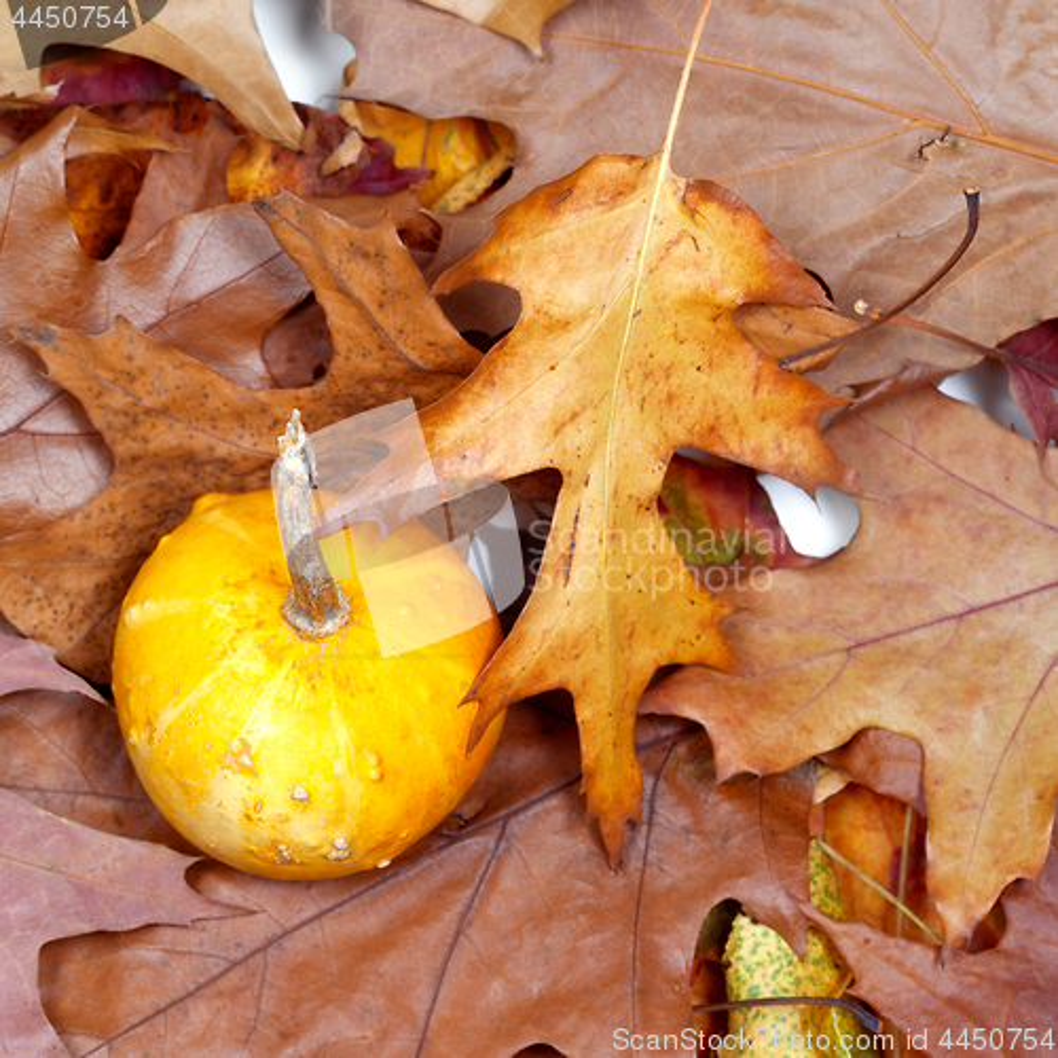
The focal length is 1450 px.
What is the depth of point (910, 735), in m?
0.303
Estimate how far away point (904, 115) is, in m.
0.298
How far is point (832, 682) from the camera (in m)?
0.304
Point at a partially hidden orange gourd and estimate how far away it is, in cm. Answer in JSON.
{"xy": [297, 695], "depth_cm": 27.0}
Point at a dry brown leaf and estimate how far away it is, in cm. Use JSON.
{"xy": [621, 430], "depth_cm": 27.3}
